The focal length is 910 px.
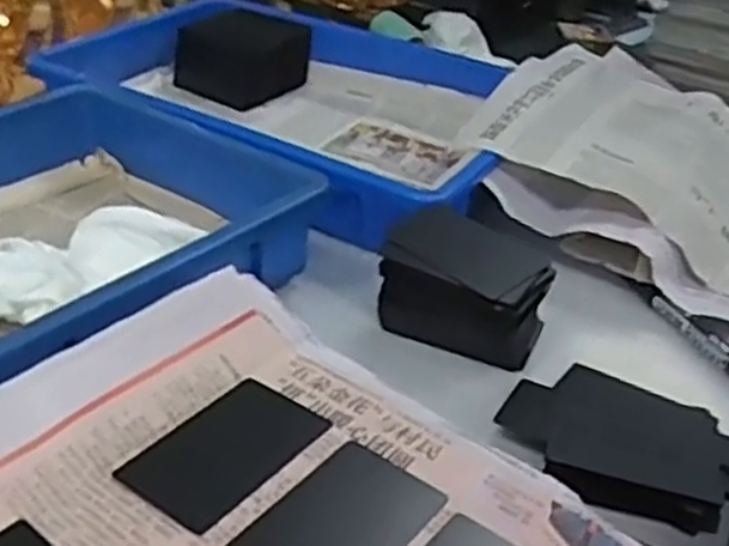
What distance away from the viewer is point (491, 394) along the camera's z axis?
19.37 inches

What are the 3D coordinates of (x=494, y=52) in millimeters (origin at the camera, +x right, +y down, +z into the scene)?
(138, -234, 954)

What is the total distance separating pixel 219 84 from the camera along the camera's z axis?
80.9 cm

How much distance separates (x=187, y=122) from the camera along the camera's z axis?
60.9 cm

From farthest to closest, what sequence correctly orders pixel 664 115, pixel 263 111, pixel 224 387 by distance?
pixel 263 111 > pixel 664 115 > pixel 224 387

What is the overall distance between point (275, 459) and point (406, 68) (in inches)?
18.41

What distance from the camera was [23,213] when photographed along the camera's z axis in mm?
622

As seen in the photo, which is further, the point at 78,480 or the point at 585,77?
the point at 585,77

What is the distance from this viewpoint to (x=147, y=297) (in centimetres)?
45.1

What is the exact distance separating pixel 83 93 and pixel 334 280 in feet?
0.77

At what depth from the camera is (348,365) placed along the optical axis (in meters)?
0.45

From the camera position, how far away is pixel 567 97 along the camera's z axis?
27.29 inches

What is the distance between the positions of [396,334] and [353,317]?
0.03 meters

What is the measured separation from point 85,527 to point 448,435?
0.526ft

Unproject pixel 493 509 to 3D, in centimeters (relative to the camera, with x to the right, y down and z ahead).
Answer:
(5.4, 9.9, 38.0)

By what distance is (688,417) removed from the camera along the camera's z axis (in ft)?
1.62

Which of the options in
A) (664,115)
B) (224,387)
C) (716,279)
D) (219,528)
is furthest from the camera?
(664,115)

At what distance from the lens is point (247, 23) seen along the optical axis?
80.9 cm

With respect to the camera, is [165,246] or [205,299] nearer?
[205,299]

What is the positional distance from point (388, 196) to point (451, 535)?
251 mm

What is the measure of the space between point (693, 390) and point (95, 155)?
438 mm

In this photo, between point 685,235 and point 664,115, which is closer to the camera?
point 685,235

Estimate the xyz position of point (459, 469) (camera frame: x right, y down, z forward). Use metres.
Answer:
(0.041, 0.086, 0.395)
